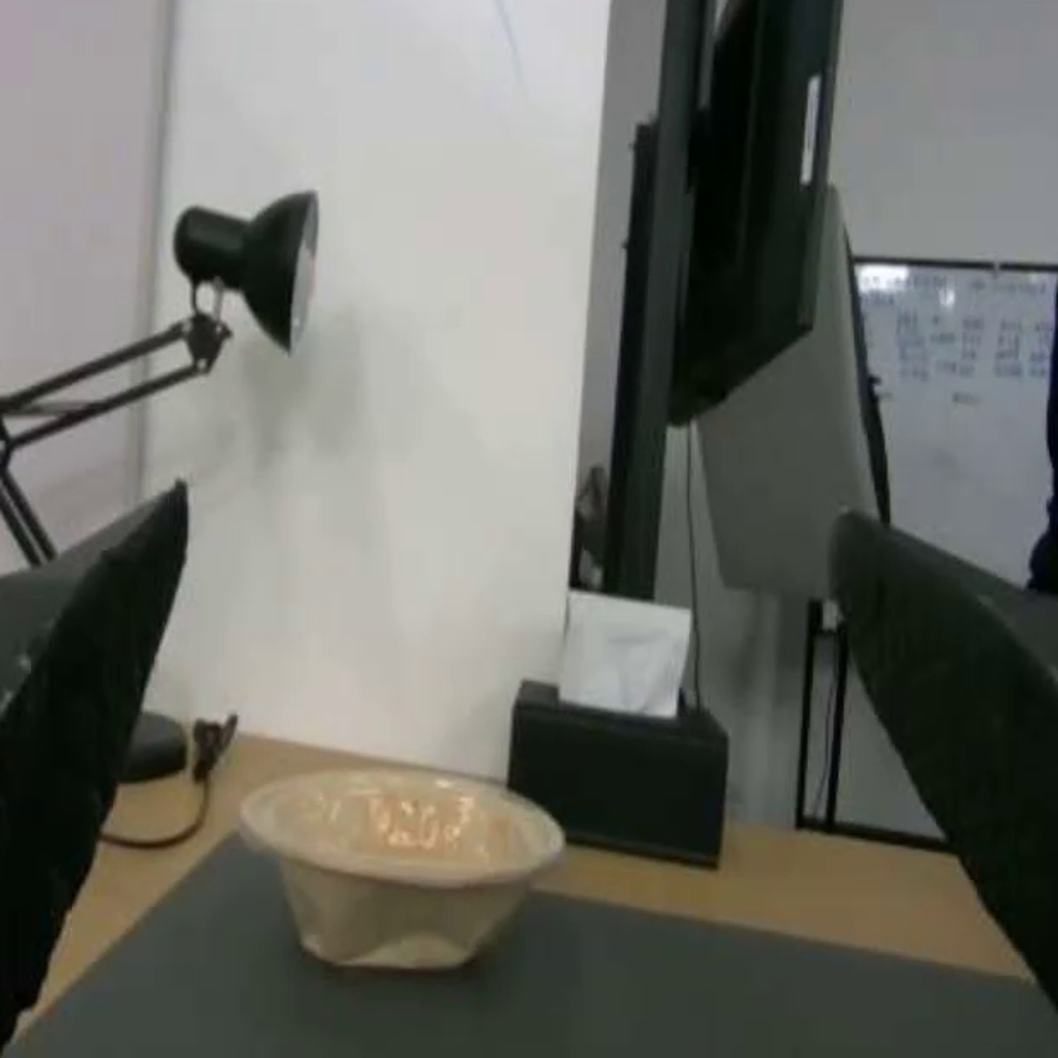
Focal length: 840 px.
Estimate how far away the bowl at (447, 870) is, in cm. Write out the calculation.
True size ≈ 15.9 cm
Edge pixels: (282, 870), (542, 870)
Size in pixels = 542 − 282 = 260 px
Depth = focal length × true size ÷ size in pixels = 840 × 15.9 ÷ 260 = 51.4 cm
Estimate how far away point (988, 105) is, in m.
2.782
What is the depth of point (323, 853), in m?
0.491
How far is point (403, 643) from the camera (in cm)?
97.2
